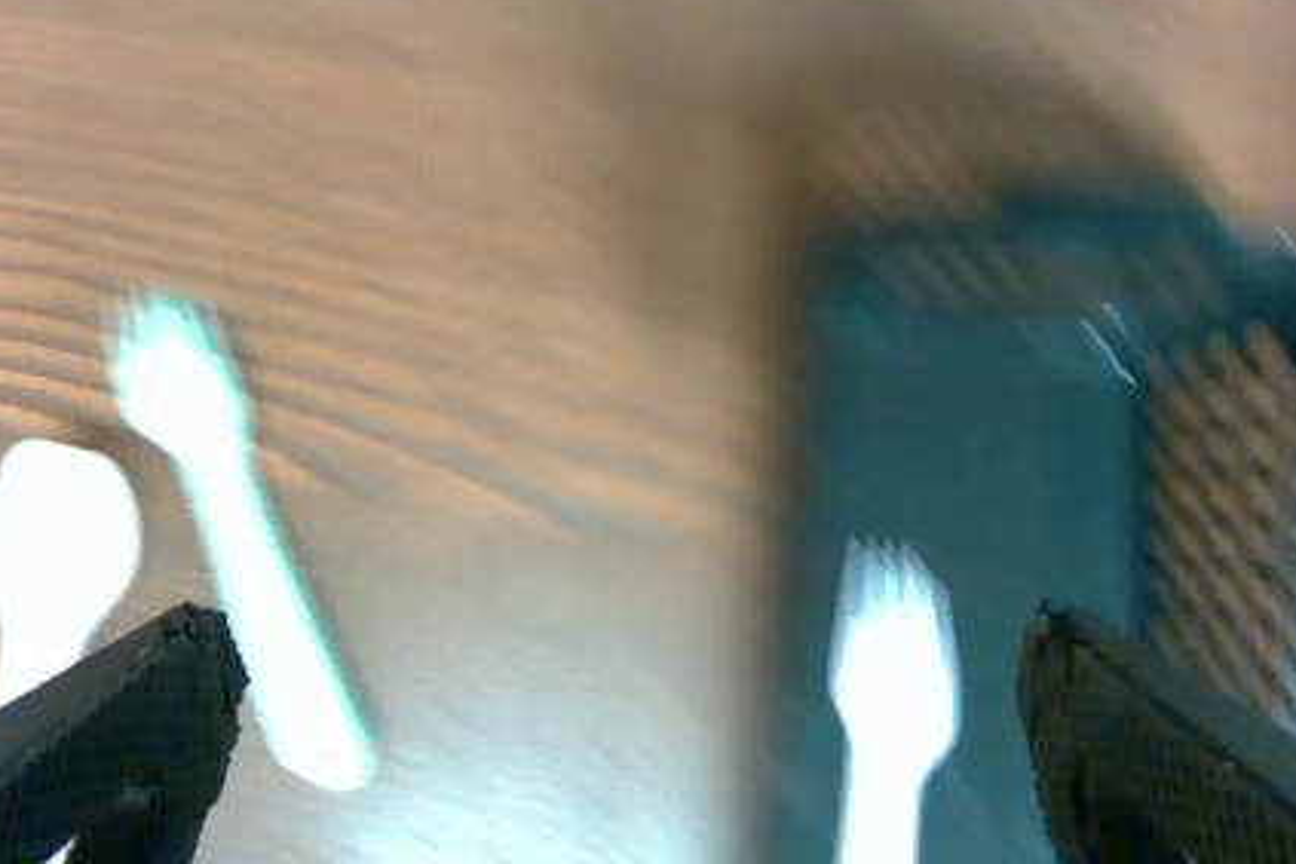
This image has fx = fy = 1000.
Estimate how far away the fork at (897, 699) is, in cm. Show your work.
Actual span ≈ 3.6 cm
Edge pixels: (836, 703), (958, 697)
Span in the image = √((958 − 836)² + (703 − 697)²) = 122 px
Distance from the camera = focal length × actual span ÷ span in the image = 1000 × 3.6 ÷ 122 = 29.5 cm
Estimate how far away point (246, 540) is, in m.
0.31
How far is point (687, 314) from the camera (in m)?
0.32
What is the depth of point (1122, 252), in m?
0.32
